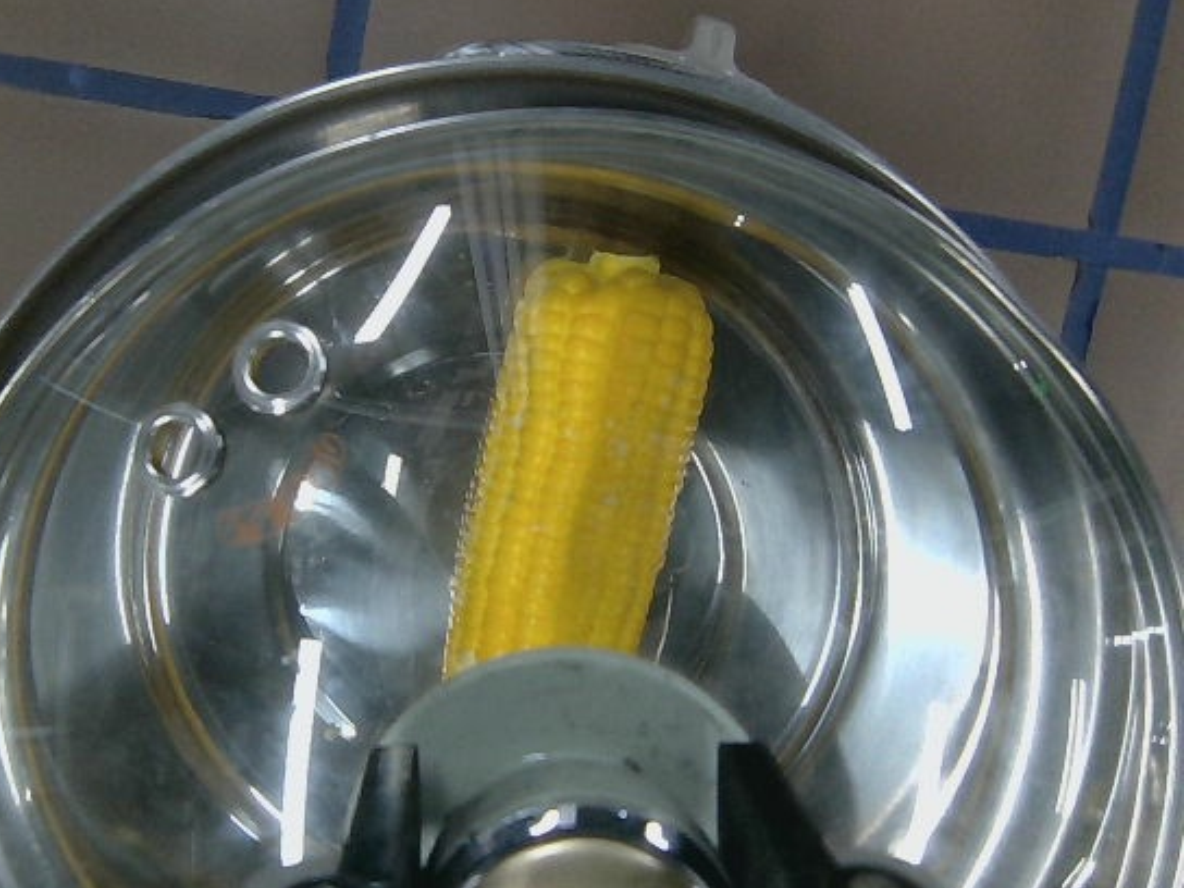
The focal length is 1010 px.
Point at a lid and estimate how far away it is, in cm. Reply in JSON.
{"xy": [190, 521], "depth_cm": 25.8}
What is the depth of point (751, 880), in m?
0.122
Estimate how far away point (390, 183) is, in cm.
20.5
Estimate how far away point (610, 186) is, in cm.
21.3
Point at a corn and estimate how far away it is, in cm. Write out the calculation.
Position in the image: (606, 368)
Edges: (483, 448), (676, 496)
Apparent size = √((676 - 483)² + (496 - 448)²) = 199 px
Actual size ≈ 4.7 cm
Distance = focal length × actual size / apparent size = 1010 × 4.7 / 199 = 23.9 cm
